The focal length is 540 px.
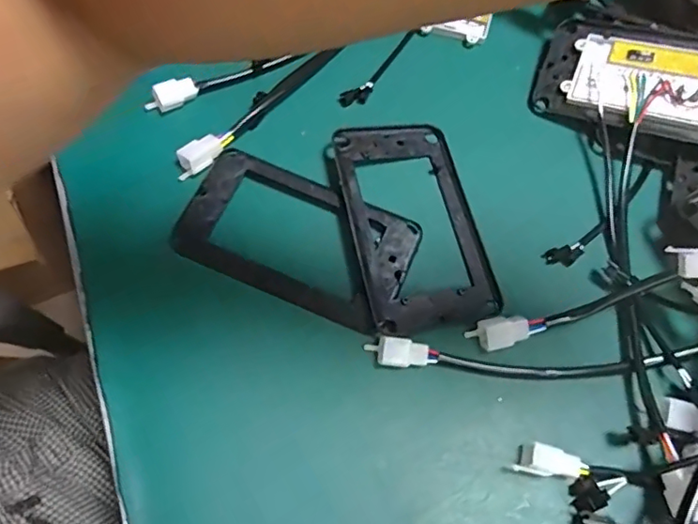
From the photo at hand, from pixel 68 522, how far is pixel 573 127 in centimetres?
46.3

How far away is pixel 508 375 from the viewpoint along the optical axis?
1.116 ft

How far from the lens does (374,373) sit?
0.339 m

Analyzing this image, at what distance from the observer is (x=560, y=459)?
0.308 meters

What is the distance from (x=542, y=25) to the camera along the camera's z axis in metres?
0.475

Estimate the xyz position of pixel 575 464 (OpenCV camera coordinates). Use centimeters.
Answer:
(12.9, 11.5, 30.9)

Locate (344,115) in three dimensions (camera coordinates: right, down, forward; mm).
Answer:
(-3, -113, 420)

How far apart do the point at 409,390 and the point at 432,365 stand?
0.021 meters

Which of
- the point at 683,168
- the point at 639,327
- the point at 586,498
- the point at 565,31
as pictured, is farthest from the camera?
the point at 565,31

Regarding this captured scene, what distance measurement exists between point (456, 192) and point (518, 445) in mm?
178

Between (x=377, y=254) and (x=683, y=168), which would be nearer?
(x=377, y=254)

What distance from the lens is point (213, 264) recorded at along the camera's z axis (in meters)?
0.363

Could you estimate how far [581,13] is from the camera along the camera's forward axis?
45.6 cm

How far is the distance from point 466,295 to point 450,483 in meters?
0.116

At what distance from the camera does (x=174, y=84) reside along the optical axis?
40.5 centimetres

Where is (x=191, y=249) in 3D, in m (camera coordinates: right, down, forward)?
(-0.106, -0.009, 0.365)

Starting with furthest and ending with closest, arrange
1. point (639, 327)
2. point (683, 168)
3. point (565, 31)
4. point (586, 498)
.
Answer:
point (565, 31) > point (683, 168) > point (639, 327) > point (586, 498)

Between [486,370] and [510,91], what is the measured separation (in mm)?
232

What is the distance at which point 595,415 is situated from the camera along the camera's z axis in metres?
0.334

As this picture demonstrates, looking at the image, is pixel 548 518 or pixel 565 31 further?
pixel 565 31

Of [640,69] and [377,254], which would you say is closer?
[377,254]

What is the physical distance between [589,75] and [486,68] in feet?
0.262

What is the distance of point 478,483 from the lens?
1.040 ft
